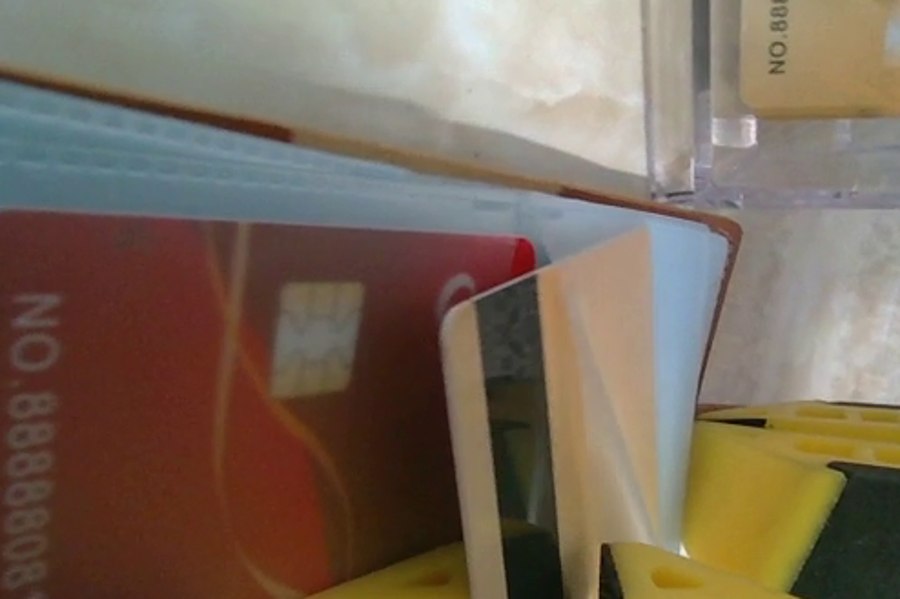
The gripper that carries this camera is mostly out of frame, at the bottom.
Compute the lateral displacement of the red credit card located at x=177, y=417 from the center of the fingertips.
Left by 32 mm.

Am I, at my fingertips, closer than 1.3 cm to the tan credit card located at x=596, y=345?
No.

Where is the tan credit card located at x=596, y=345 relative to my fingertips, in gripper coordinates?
Right by 6 mm, then up by 26 mm, then forward by 16 mm.

